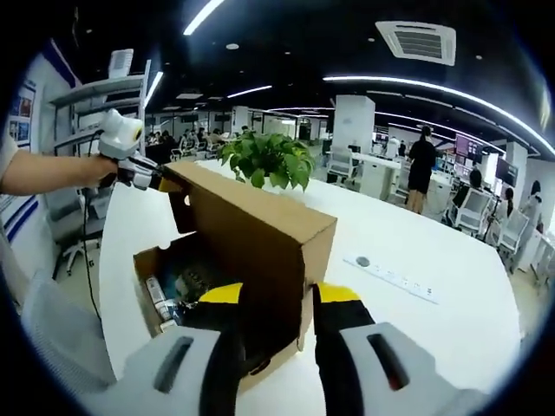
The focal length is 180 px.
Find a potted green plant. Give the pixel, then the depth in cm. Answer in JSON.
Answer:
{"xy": [264, 159], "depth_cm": 62.0}

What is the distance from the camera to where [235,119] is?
18.220ft

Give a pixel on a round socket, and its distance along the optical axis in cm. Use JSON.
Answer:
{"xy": [362, 261], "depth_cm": 43.6}

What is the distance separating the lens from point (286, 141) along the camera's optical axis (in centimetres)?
64.1

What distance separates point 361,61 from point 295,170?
3.599 metres

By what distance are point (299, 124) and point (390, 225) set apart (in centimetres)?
557.9

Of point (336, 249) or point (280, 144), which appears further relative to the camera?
point (280, 144)

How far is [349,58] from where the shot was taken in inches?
96.79

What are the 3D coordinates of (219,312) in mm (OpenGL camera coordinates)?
(-28, -51, -72)

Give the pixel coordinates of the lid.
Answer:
(251,221)

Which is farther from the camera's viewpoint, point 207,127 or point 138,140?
point 207,127

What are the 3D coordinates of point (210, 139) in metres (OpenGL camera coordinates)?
(-2.186, 2.118, -5.332)

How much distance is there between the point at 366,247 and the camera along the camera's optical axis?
0.494m

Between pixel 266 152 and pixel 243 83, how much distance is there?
529.3cm

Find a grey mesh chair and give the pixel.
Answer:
(48, 334)

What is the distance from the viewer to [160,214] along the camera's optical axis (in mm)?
607

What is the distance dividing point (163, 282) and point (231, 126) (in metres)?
6.421

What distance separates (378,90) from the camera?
3849 millimetres

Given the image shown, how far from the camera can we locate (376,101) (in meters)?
4.694

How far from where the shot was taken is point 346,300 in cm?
7.9

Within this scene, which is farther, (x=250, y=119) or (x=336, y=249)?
(x=250, y=119)
